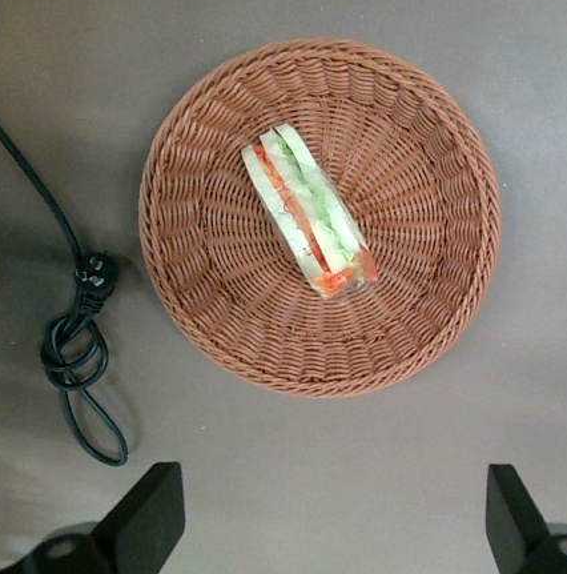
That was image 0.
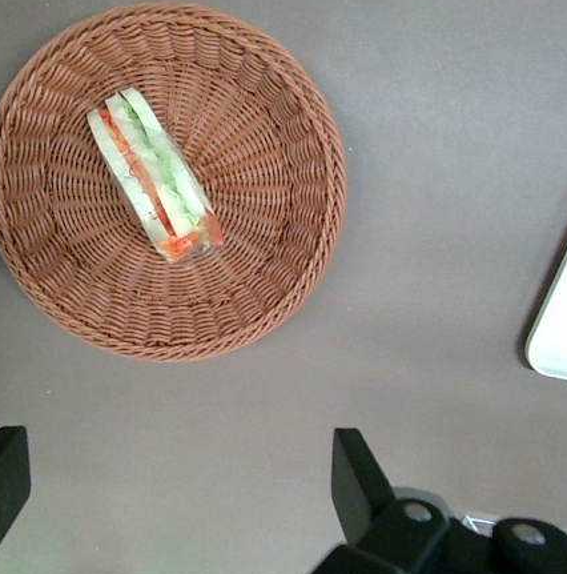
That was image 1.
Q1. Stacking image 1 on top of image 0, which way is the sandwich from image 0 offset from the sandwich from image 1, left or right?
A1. right

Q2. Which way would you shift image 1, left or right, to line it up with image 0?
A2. right

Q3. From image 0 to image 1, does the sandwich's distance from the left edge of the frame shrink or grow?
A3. shrink

